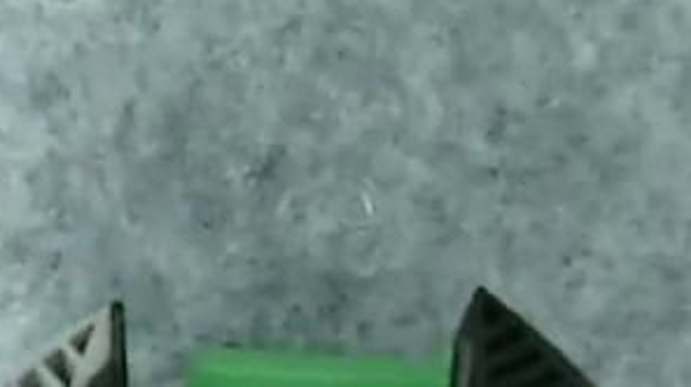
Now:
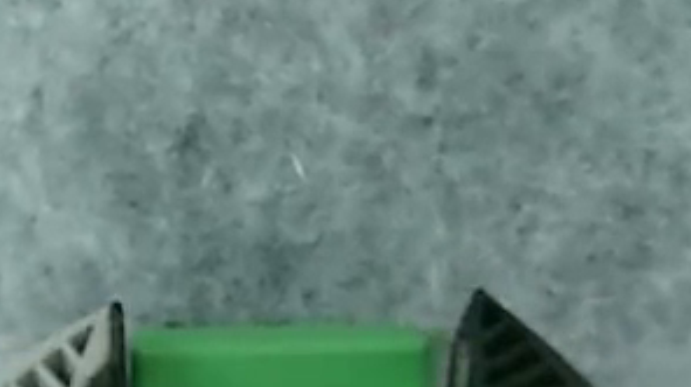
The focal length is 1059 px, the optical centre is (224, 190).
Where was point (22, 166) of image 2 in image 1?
[105, 179]
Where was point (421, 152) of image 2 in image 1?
[484, 201]
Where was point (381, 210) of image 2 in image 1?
[440, 253]
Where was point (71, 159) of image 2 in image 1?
[152, 176]
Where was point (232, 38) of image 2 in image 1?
[318, 75]
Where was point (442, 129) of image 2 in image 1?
[506, 181]
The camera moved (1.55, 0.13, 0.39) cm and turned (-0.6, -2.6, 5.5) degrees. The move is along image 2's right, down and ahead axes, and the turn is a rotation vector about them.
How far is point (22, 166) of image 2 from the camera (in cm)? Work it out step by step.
Match in image 1: (105, 179)
Lens distortion: small
With the camera's turn undone = (105, 179) rotated by (0.6, 2.6, -5.5) degrees = (152, 177)
Disparity in x = 152 - 22 = 130 px
Pixels from centre = 152 - 224 = -72 px
Depth = (focal length × move right - pixels from centre × move ahead) / disparity = (1059 × 1.55 - (-72) × 0.39) / 130 = (1641.45 - (-28.08)) / 130 = 1669.53 / 130 = 12.8 cm
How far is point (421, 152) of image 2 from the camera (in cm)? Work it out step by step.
Match in image 1: (484, 201)
Lens distortion: small
With the camera's turn undone = (484, 201) rotated by (0.6, 2.6, -5.5) degrees = (535, 162)
Disparity in x = 535 - 421 = 114 px
Pixels from centre = 535 - 224 = 311 px
Depth = (focal length × move right - pixels from centre × move ahead) / disparity = (1059 × 1.55 - 311 × 0.39) / 114 = (1641.45 - 121.29) / 114 = 1520.16 / 114 = 13.3 cm
